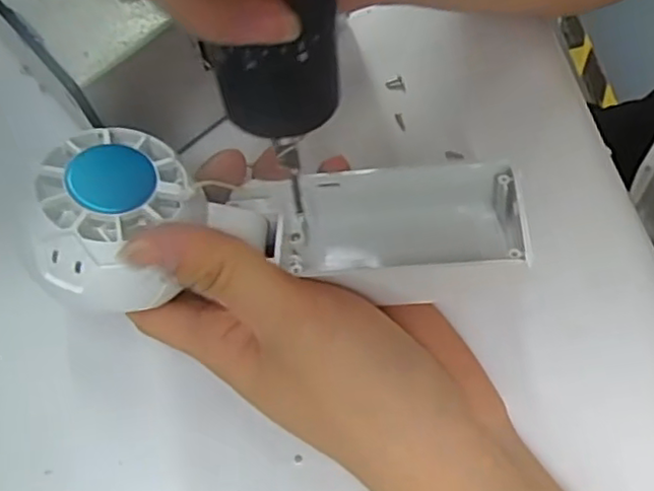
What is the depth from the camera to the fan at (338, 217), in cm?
22.7
